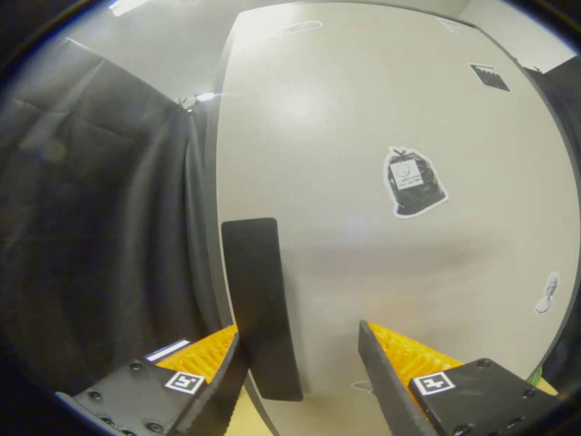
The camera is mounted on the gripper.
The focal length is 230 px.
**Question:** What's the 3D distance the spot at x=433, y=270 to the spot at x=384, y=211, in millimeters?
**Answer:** About 61 mm

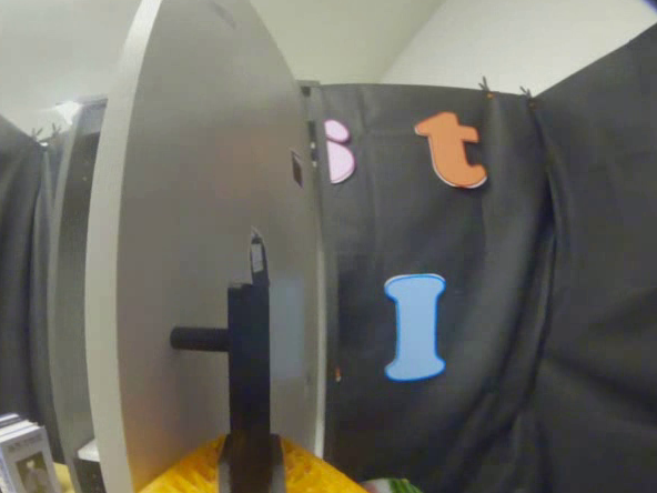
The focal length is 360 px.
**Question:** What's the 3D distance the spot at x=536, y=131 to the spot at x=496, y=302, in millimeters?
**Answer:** About 609 mm

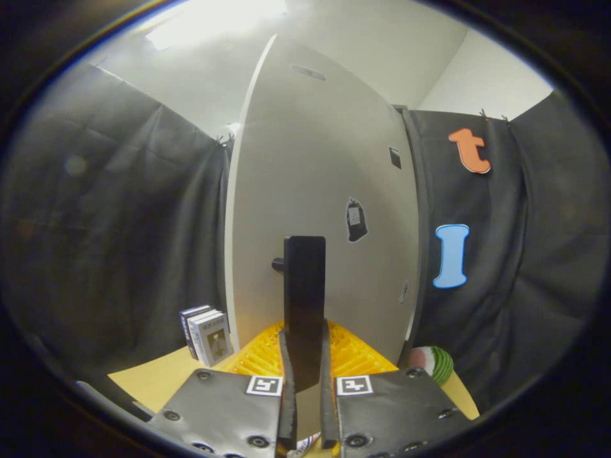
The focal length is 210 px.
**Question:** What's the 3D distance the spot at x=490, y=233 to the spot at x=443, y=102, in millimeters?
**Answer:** About 1418 mm

